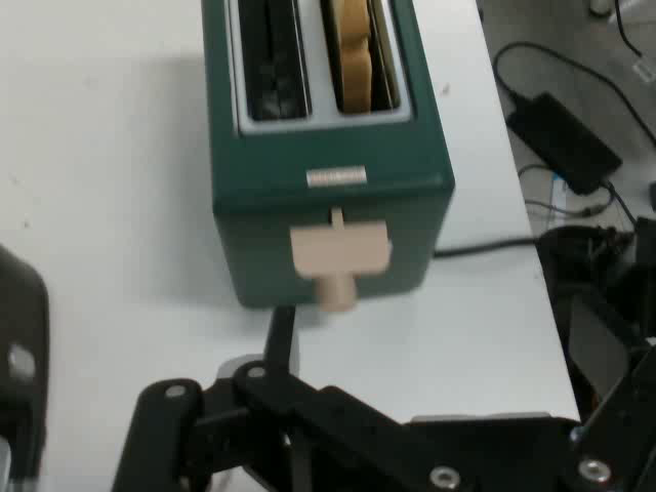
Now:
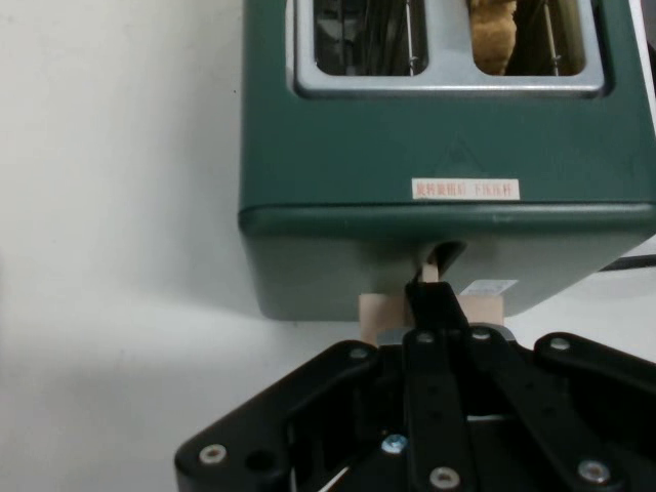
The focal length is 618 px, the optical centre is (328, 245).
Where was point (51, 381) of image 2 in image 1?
[92, 368]
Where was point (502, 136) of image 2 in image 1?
[356, 146]
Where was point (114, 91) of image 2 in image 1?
[120, 165]
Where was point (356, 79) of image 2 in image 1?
[271, 124]
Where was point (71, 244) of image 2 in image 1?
[98, 273]
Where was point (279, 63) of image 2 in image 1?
[227, 120]
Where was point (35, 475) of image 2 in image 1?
[85, 434]
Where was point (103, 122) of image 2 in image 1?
[114, 187]
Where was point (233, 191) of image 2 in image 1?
[211, 224]
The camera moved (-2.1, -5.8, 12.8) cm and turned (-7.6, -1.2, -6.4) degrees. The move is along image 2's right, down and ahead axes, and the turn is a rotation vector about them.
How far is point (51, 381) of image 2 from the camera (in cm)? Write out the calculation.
Match in image 1: (92, 368)
Lens distortion: small
Without the rotation = (92, 368) rotated by (7.6, 1.2, 6.4) degrees = (103, 258)
Disparity in y = 258 - 381 = -123 px
Pixels from centre = 258 - 245 = 13 px
Depth = (focal length * move down - pixels from centre * move ahead) / disparity = (618 * (-5.8) - 13 * 12.8) / (-123) = (-3584.4 - 166.4) / (-123) = -3750.8 / (-123) = 30.5 cm
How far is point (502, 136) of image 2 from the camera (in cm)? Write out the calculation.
Match in image 1: (356, 146)
Lens distortion: small
Without the rotation = (356, 146) rotated by (7.6, 1.2, 6.4) degrees = (386, 64)
Disparity in x = 386 - 502 = -116 px
Pixels from centre = 386 - 328 = 58 px
Depth = (focal length * move right - pixels from centre * move ahead) / disparity = (618 * (-2.1) - 58 * 12.8) / (-116) = (-1297.8 - 742.4) / (-116) = -2040.2 / (-116) = 17.6 cm
